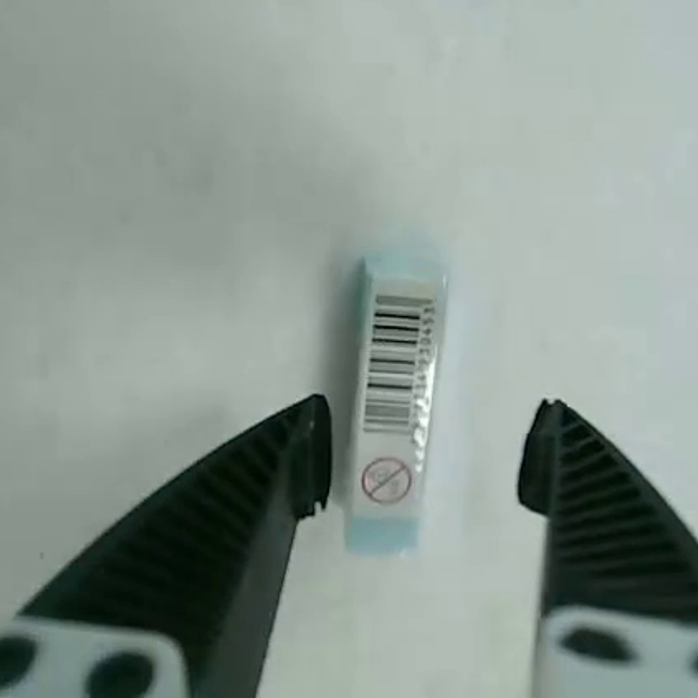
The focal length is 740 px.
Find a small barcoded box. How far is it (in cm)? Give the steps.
Position in the image: (392, 402)
Edges: (388, 551), (403, 257)
Size in the image = √((403 − 388)² + (551 − 257)²) = 294 px
True size ≈ 6.8 cm
Distance from the camera = focal length × true size / size in the image = 740 × 6.8 / 294 = 17.1 cm
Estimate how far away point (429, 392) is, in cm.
16.2
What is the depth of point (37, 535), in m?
0.186
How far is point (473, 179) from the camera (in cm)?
15.9
